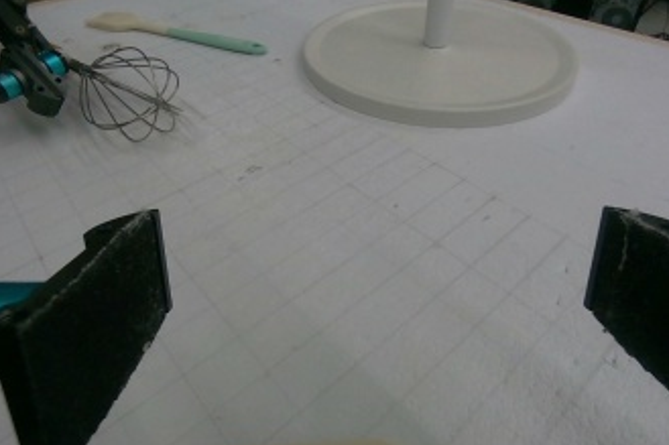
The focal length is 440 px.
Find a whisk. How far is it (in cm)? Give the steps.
Position in the image: (131, 108)
Opposite edges: (80, 103), (178, 84)
Span in the image = sqrt((178 - 80)**2 + (103 - 84)**2) = 100 px
Actual span ~ 7.0 cm
Depth = focal length * actual span / span in the image = 440 * 7.0 / 100 = 30.8 cm
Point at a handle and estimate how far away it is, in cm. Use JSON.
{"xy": [238, 45], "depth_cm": 37.1}
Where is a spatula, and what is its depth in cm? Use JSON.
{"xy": [112, 21], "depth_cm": 42.6}
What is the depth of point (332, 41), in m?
0.357
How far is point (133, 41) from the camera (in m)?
0.402
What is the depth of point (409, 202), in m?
0.227
